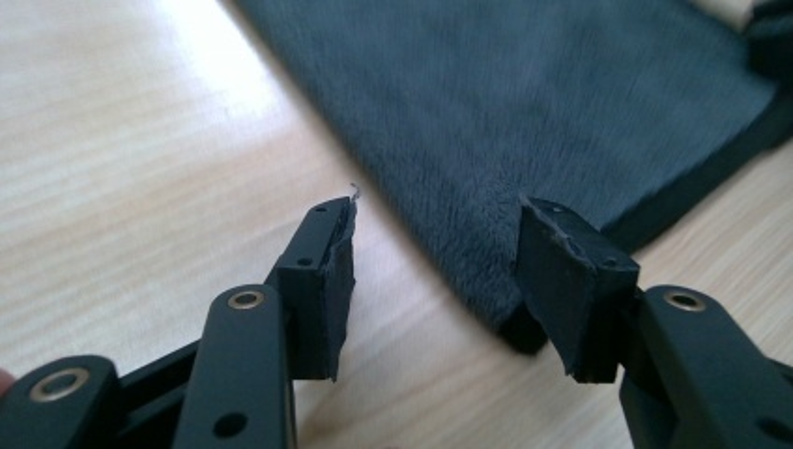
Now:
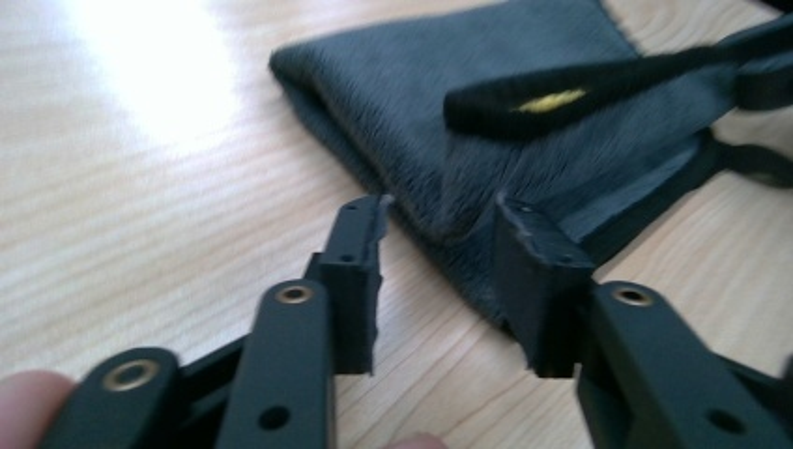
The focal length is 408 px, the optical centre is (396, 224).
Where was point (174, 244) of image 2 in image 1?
[118, 186]
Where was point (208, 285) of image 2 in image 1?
[145, 231]
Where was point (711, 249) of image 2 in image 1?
[763, 218]
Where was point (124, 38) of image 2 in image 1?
out of view
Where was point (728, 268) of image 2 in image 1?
[783, 242]
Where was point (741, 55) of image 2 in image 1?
moved
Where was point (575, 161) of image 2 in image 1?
moved
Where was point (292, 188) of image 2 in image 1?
[253, 131]
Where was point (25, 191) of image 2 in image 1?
out of view
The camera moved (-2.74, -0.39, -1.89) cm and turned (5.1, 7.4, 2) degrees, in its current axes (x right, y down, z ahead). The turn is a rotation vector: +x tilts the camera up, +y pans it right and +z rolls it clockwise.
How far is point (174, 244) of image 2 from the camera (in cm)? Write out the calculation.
Same point in image 1: (118, 186)
Lens distortion: small
With the camera's turn undone = (118, 186) rotated by (-5.1, -7.4, -2) degrees = (33, 232)
Parallax in x = 33 - 174 = -141 px
Pixels from centre = 33 - 396 = -363 px
Depth = (focal length * move right - pixels from centre * move ahead) / parallax = (408 * (-2.74) - (-363) * (-1.89)) / (-141) = (-1117.92 - 686.07) / (-141) = -1803.99 / (-141) = 12.8 cm
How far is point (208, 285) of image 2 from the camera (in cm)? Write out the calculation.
Same point in image 1: (145, 231)
Lens distortion: small
With the camera's turn undone = (145, 231) rotated by (-5.1, -7.4, -2) degrees = (65, 281)
Parallax in x = 65 - 208 = -143 px
Pixels from centre = 65 - 396 = -331 px
Depth = (focal length * move right - pixels from centre * move ahead) / parallax = (408 * (-2.74) - (-331) * (-1.89)) / (-143) = (-1117.92 - 625.59) / (-143) = -1743.51 / (-143) = 12.2 cm
